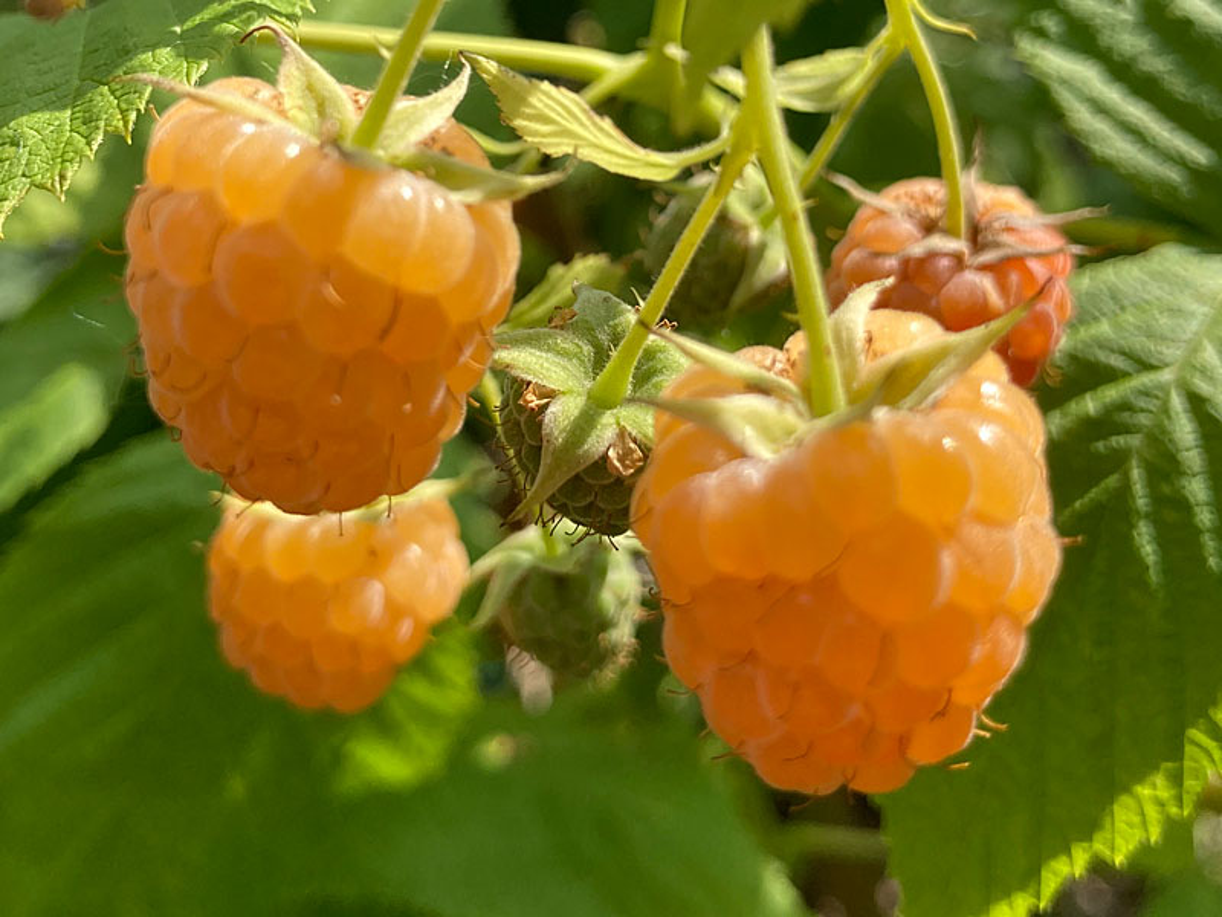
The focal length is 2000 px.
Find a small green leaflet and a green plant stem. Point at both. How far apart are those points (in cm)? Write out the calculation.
Small green leaflet: at (581, 126), depth ≈ 10.4 cm
Green plant stem: at (792, 226), depth ≈ 9.6 cm
Offset in the image plane ≈ 1.2 cm
Depth offset = 10.4 − 9.6 = 0.8 cm
Straight-line distance = √(offset in the image plane² + depth offset²) = √(1.2² + 0.8²) = 1.4 cm
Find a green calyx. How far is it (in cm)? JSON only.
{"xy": [342, 124], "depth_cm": 9.5}
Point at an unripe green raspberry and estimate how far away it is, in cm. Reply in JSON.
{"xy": [588, 483], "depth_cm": 10.4}
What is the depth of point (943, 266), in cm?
11.4
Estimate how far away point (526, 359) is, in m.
0.104
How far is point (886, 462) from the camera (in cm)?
8.8
